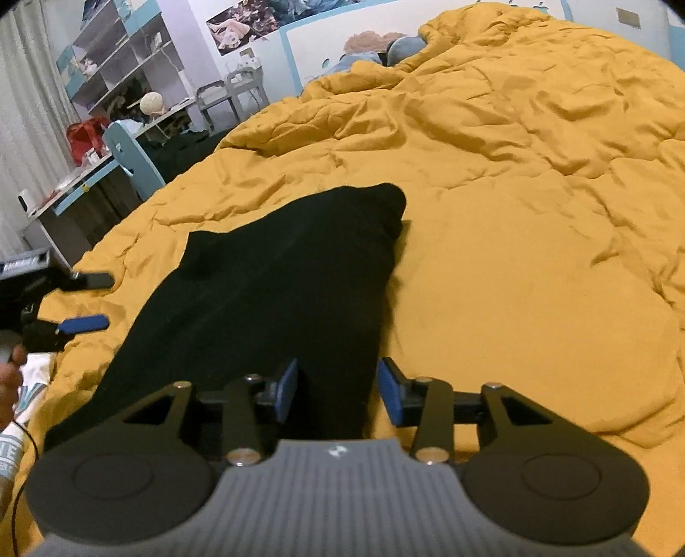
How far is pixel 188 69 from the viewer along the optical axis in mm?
1402

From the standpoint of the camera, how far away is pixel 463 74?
437 mm

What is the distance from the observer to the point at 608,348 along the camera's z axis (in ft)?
0.499

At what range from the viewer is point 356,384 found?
0.159 m

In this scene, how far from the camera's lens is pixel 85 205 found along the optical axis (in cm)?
184.2

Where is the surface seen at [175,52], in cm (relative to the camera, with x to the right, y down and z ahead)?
(-95.3, -137.5, 130.5)

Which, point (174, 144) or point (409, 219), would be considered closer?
point (409, 219)

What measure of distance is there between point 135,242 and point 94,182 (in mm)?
1623

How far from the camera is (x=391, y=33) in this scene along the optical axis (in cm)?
118.8

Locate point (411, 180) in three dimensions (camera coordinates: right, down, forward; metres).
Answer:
(0.088, -0.133, 0.371)

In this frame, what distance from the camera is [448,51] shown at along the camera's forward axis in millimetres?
554

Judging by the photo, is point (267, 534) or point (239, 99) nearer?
point (267, 534)

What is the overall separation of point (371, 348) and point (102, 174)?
2.118 metres

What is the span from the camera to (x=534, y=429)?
0.191 feet

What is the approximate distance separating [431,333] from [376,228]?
0.300ft

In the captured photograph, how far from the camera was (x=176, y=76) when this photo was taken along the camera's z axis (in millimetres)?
1457

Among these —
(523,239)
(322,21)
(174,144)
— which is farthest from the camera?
(322,21)

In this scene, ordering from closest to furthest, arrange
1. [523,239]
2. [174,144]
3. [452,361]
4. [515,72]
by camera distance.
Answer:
[452,361] < [523,239] < [515,72] < [174,144]

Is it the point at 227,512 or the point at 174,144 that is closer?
the point at 227,512

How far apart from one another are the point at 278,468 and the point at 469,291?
0.670 ft

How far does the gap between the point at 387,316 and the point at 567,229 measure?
183mm

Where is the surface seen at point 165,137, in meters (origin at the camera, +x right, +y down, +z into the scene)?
(-1.027, -0.895, 1.548)

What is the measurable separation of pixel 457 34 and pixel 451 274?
3.077ft
